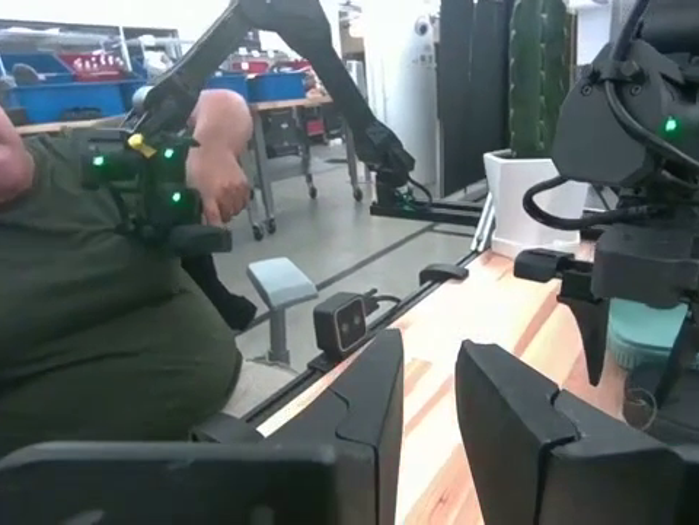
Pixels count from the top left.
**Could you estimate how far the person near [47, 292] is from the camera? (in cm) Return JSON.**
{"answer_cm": 52.7}

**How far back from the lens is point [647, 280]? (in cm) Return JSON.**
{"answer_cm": 26.2}

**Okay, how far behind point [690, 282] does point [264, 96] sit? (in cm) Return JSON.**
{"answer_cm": 308.2}

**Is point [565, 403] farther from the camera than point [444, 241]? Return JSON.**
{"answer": false}

